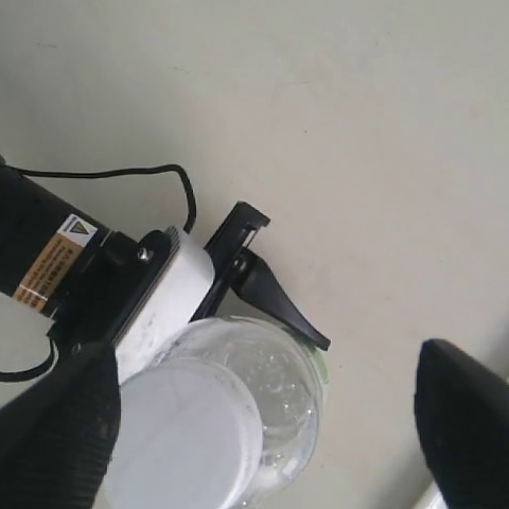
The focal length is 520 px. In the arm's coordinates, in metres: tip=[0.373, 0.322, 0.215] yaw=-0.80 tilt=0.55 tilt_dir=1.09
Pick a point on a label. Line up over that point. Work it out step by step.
Label: at (58, 255)
Where the gripper would land: (296, 361)
Offset right in the image ~ -0.126 m
Offset up in the image ~ 0.044 m
Image right, in the arm's axes = (cos(yaw), sin(yaw)) = (cos(-0.80), sin(-0.80)) = (0.697, -0.717)
Image up, in the arm's axes = (-sin(yaw), cos(yaw)) = (0.717, 0.697)
Move = offset right * image right + offset up * image up = -0.126 * (0.697, -0.717) + 0.044 * (0.717, 0.697) = (-0.056, 0.121) m
New position = tip + move = (0.373, 0.322) + (-0.056, 0.121) = (0.317, 0.443) m
Distance to move = sqrt((-0.056)**2 + 0.121**2) = 0.133 m
Lined up before moving (within 0.02 m)? 0.133 >= 0.02, so no
